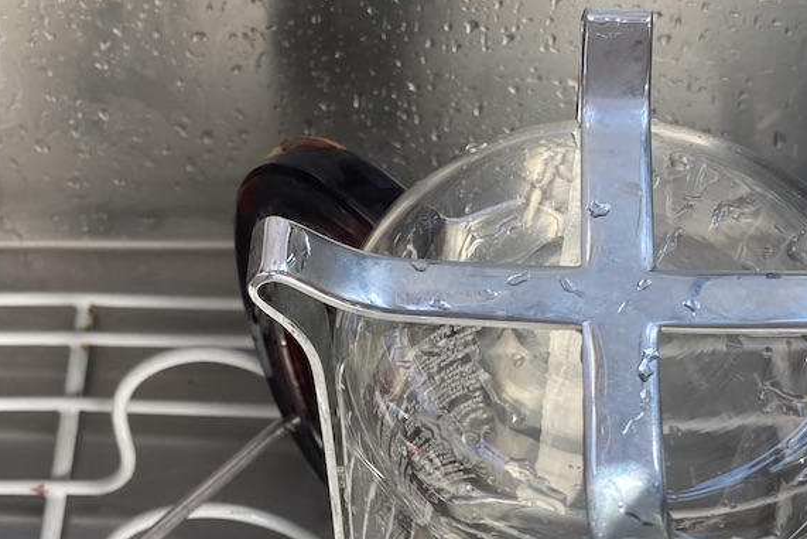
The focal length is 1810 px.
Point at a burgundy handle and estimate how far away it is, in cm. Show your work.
Position in the image: (321, 210)
Edges: (314, 467), (317, 137)
Apparent size = sqrt((317 - 314)**2 + (467 - 137)**2) = 330 px
True size ~ 7.5 cm
Depth = focal length * true size / apparent size = 1810 * 7.5 / 330 = 41.1 cm
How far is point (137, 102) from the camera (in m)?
0.499
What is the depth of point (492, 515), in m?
0.352
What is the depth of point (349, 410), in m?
0.370
